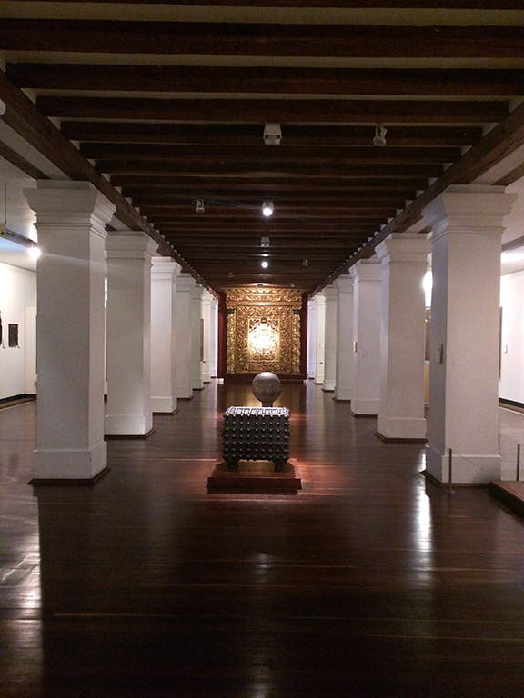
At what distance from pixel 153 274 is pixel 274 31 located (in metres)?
7.98

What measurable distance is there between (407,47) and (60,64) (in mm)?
2468

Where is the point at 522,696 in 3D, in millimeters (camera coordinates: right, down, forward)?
(1234, 1647, 2541)

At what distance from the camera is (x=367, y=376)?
1126cm

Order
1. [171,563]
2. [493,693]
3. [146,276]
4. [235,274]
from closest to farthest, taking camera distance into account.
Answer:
[493,693] < [171,563] < [146,276] < [235,274]

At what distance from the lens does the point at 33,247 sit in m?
7.81

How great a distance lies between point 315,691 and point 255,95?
4.15m

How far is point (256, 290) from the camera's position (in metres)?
21.5

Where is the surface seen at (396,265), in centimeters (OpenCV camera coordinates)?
(211, -131, 842)

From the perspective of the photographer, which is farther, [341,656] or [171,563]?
[171,563]

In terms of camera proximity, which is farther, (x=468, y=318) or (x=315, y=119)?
(x=468, y=318)

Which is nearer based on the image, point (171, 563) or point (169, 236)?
point (171, 563)

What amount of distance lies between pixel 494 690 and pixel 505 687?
0.22 feet

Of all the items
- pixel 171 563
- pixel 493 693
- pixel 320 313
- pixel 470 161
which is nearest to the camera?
pixel 493 693

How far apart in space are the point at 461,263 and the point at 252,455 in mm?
3186

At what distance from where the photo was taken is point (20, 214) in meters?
8.33

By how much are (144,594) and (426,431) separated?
6754 millimetres

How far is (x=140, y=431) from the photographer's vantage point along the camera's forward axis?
8.66 m

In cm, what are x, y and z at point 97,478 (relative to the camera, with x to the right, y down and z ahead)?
(-188, 149, 615)

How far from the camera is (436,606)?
3.36 meters

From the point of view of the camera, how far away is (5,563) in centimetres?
394

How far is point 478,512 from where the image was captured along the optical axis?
204 inches

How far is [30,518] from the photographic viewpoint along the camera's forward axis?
4.88 metres
